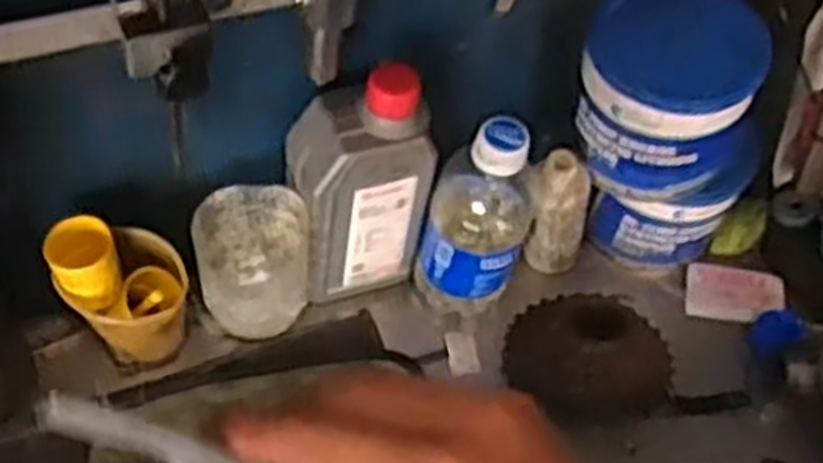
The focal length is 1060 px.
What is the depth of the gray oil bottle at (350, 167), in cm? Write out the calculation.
Endpoints: (377, 66), (375, 290)
Physical span ≈ 14.1 cm
Span in pixels = √((377 − 375)² + (290 − 66)²) = 224 px
Depth = focal length × physical span / span in pixels = 1060 × 14.1 / 224 = 66.7 cm
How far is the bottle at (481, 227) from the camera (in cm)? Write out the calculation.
Endpoints: (512, 115), (448, 311)
Physical span ≈ 13.1 cm
Span in pixels = √((512 − 448)² + (311 − 115)²) = 206 px
Depth = focal length × physical span / span in pixels = 1060 × 13.1 / 206 = 67.4 cm
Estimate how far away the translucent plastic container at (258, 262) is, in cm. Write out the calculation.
Endpoints: (250, 184), (250, 340)
Physical span ≈ 10.0 cm
Span in pixels = 340 − 184 = 156 px
Depth = focal length × physical span / span in pixels = 1060 × 10.0 / 156 = 67.9 cm
